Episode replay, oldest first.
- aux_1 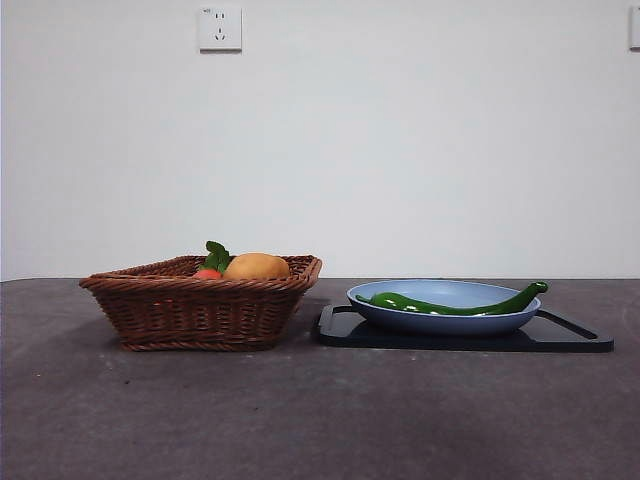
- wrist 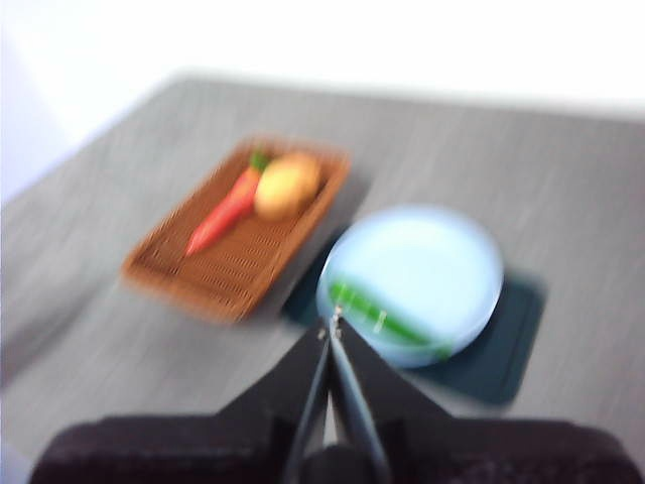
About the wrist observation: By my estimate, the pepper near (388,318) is 493 mm from the camera.
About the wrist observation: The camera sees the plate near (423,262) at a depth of 541 mm.
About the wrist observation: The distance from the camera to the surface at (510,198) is 601 mm.
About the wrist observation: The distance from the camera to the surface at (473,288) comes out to 500 mm.
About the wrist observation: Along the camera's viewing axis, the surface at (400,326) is 486 mm out.
